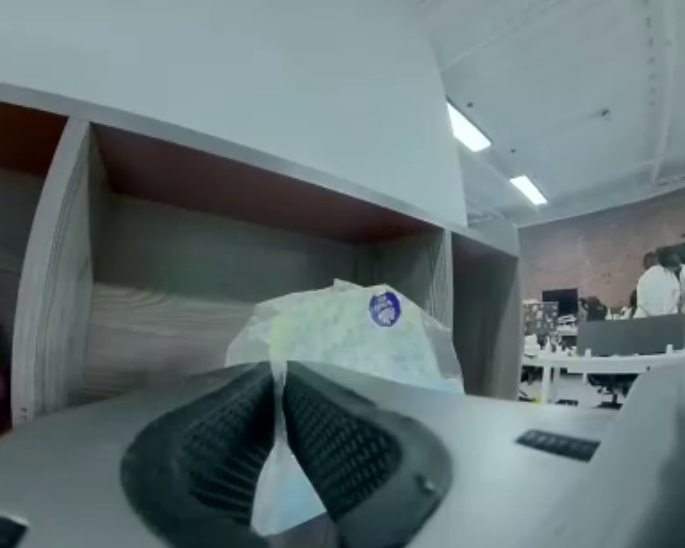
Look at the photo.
Along the camera's viewing axis, the spot at pixel column 236, row 172 is 15.2 cm out.
The picture puts the spot at pixel column 41, row 257 at a depth of 7.3 cm.
The straight-line distance between the spot at pixel column 457, row 200 and the spot at pixel column 473, row 193 is 412.3 cm.
The range from the camera to the spot at pixel column 457, row 200 is 60.8 cm.
